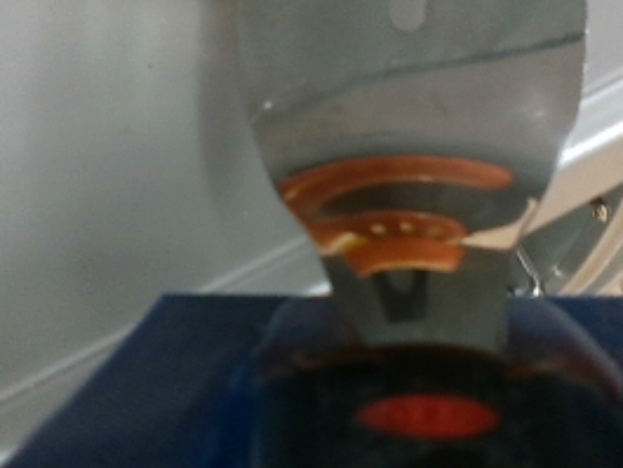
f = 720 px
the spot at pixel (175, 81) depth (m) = 0.137
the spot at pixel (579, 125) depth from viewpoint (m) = 0.130
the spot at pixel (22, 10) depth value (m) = 0.140
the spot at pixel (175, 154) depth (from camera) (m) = 0.134
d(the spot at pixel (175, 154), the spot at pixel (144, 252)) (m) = 0.019
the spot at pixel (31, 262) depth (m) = 0.132
